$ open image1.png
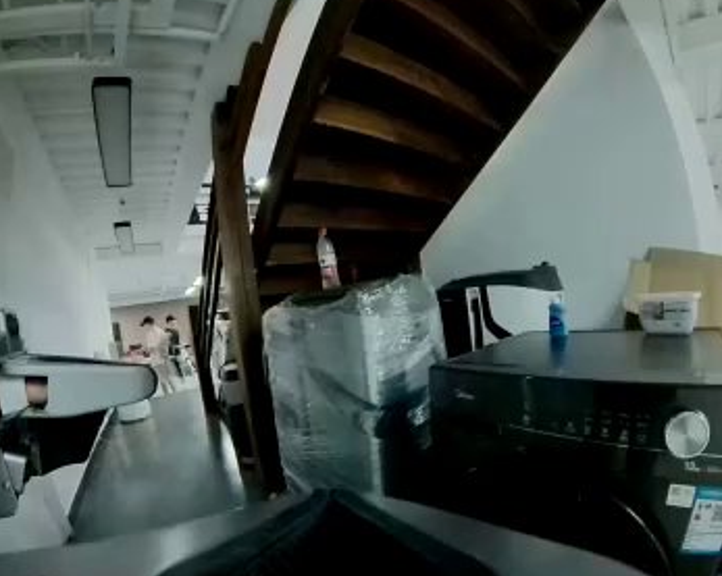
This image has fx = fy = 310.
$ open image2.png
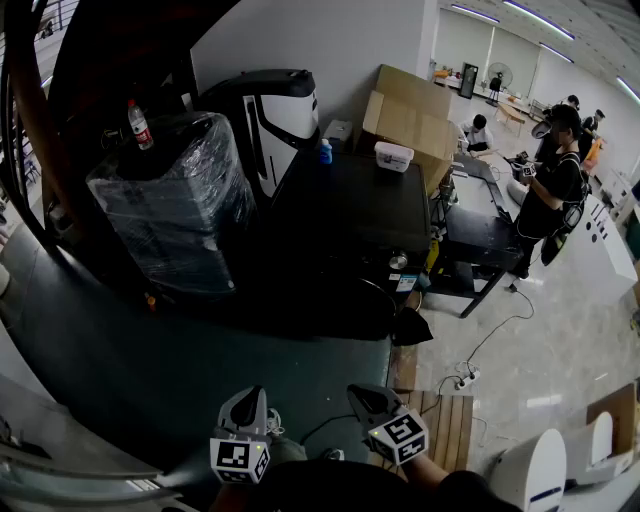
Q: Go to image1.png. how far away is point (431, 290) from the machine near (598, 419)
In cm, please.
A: In the real scene, the machine near (598, 419) and point (431, 290) are separated by 85 cm, point to point.
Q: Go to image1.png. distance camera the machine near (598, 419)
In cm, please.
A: The machine near (598, 419) lies at roughly 39 cm from the camera.
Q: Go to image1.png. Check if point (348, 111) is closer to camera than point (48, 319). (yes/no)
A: yes
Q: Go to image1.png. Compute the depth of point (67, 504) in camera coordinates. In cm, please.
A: The range from the camera to point (67, 504) is 107 cm.
